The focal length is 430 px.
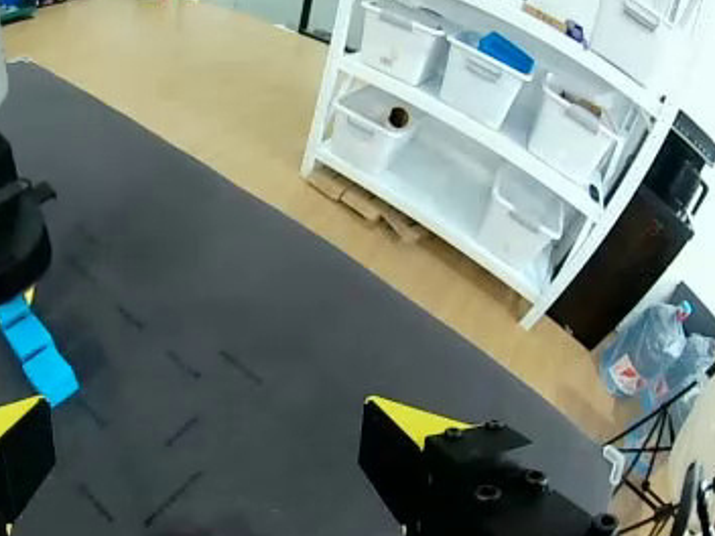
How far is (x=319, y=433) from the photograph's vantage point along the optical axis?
326 millimetres

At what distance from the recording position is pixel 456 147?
6.118 ft

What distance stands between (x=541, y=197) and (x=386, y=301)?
4.437ft

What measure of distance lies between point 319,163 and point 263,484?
1.639 metres

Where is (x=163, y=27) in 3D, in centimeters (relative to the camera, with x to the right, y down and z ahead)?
(-134.3, -184.9, 263.7)

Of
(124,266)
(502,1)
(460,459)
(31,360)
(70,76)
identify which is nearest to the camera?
(460,459)

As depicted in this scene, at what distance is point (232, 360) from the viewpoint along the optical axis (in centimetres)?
34.2

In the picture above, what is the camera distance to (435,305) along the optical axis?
154.3 centimetres

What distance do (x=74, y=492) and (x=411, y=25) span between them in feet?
4.714

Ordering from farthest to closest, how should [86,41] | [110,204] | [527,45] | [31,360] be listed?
1. [86,41]
2. [527,45]
3. [110,204]
4. [31,360]

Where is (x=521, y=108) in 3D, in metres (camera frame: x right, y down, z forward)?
(0.687, -0.599, 1.544)

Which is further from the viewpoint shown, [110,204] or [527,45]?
[527,45]

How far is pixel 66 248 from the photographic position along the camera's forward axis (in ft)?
1.154

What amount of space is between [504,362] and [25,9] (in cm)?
420.8

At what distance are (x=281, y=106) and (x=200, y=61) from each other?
0.713 m

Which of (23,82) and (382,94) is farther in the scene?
(382,94)

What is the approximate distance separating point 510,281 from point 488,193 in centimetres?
44.6

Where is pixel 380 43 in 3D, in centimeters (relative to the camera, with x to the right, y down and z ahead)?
(12.4, -75.1, 133.2)

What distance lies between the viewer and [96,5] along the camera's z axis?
9.148 feet

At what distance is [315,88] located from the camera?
247.3 cm

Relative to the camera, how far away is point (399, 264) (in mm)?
1618

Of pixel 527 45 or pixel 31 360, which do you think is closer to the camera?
pixel 31 360

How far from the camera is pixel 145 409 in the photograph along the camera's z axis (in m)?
0.286
